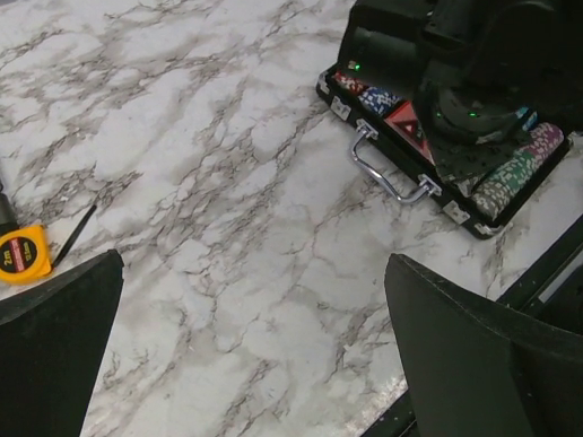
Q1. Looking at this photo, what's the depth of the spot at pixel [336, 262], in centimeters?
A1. Close to 51.8 cm.

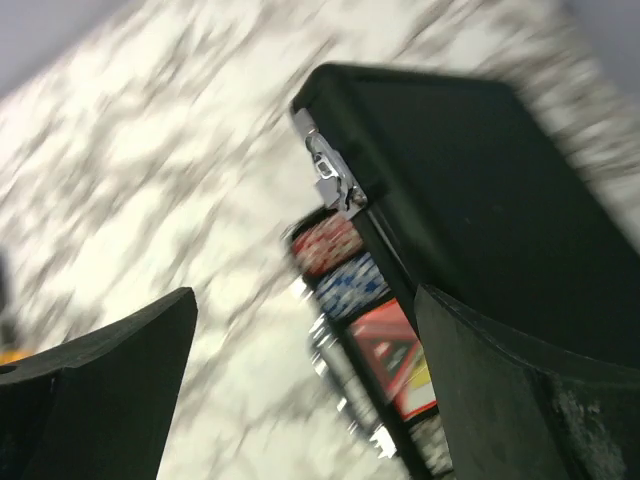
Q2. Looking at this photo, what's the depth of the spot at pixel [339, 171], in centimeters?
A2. Close to 16.7 cm.

